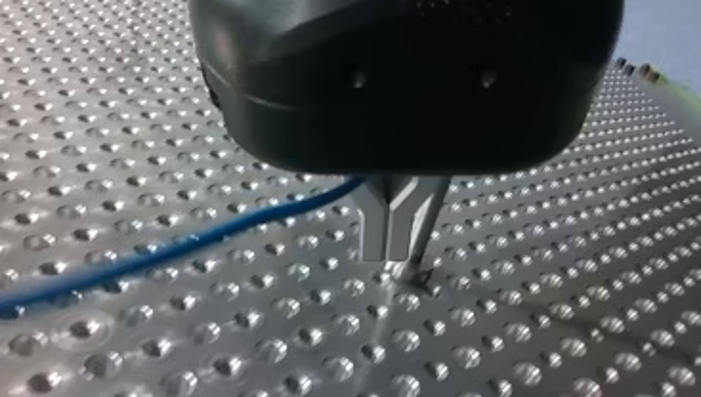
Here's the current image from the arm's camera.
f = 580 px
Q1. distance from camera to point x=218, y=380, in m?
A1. Along the camera's viewing axis, point x=218, y=380 is 0.152 metres out.

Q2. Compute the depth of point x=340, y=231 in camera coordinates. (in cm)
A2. Measured from the camera, point x=340, y=231 is 23.1 centimetres away.

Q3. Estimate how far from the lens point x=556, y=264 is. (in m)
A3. From where the picture was taken, point x=556, y=264 is about 0.250 metres away.

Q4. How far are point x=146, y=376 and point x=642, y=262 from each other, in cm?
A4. The 3D distance between point x=146, y=376 and point x=642, y=262 comes to 22.5 centimetres.

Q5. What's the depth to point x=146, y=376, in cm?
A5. Seen from the camera, point x=146, y=376 lies at a depth of 14.8 centimetres.

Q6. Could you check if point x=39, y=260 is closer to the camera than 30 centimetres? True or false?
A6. true

